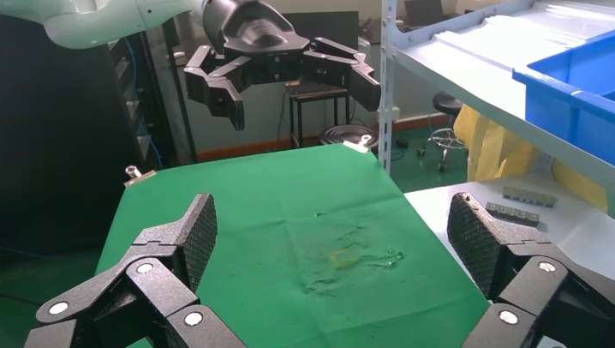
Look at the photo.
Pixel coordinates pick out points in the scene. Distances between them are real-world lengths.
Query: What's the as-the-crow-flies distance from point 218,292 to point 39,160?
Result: About 124.6 cm
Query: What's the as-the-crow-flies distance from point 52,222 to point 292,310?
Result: About 144.3 cm
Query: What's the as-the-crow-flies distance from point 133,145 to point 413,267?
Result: About 122.8 cm
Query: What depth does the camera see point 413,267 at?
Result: About 53.0 cm
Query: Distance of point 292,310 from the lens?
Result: About 48.2 cm
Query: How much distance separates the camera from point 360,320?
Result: About 46.3 cm
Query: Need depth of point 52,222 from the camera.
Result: About 151.0 cm
